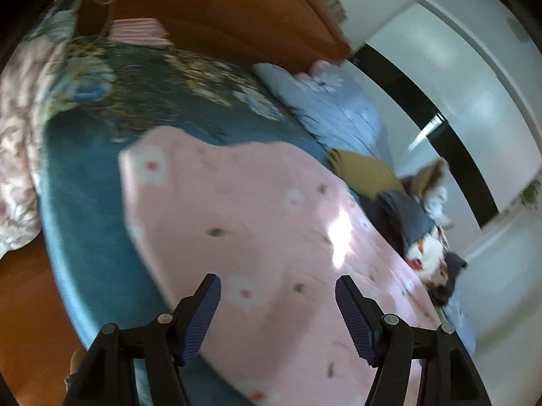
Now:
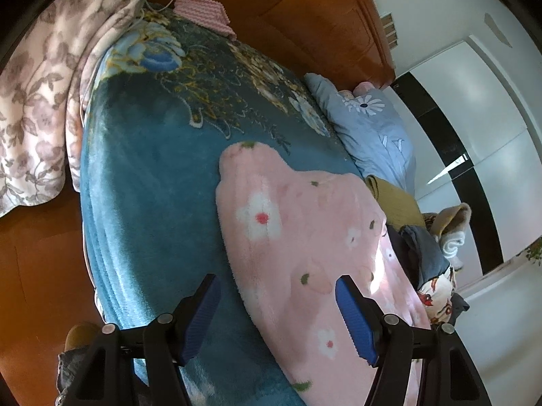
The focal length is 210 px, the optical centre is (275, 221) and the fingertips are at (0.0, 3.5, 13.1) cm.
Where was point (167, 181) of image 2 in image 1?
[93, 193]
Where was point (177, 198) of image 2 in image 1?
[101, 205]
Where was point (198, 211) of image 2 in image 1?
[118, 212]
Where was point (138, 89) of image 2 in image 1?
[68, 123]
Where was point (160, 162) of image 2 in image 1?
[87, 178]
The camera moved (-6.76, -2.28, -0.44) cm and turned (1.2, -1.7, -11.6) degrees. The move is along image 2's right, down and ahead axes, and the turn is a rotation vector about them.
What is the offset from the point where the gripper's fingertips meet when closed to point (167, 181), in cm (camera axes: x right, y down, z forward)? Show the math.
In image 1: (93, 193)
Lens distortion: too large to triangulate
Depth by eye ≈ 13.9 cm
Right of the camera ≈ -8.0 cm
Down from the camera ≈ -3.0 cm
Offset = (right, down, depth) - fingertips = (-8.0, -3.0, 13.9) - (0.0, 3.5, 13.1) = (-8.0, -6.5, 0.8) cm
If I closed now, would that point be between the fingertips? no
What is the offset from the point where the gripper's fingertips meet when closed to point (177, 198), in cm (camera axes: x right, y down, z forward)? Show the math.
In image 1: (101, 205)
Lens distortion: too large to triangulate
Depth by eye ≈ 14.0 cm
Right of the camera ≈ -7.1 cm
Down from the camera ≈ -1.7 cm
Offset = (right, down, depth) - fingertips = (-7.1, -1.7, 14.0) - (0.0, 3.5, 13.1) = (-7.1, -5.2, 0.9) cm
If I closed now, would that point be between the fingertips? no
